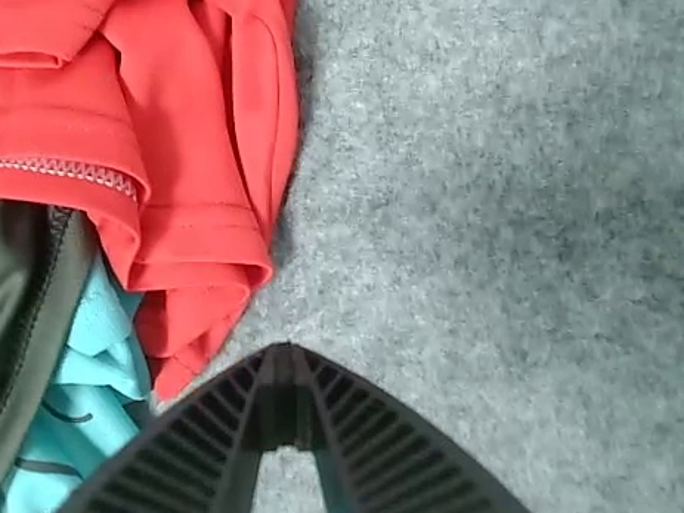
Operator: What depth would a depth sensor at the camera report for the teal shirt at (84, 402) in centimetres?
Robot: 21.3 centimeters
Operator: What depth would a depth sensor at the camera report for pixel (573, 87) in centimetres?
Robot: 21.0 centimeters
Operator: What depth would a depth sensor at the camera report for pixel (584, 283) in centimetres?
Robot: 20.8 centimeters
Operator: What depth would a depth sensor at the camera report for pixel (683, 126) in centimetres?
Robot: 20.5 centimeters
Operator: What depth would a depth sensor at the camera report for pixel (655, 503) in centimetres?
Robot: 20.3 centimeters
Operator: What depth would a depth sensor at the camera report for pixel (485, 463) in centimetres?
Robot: 21.0 centimeters
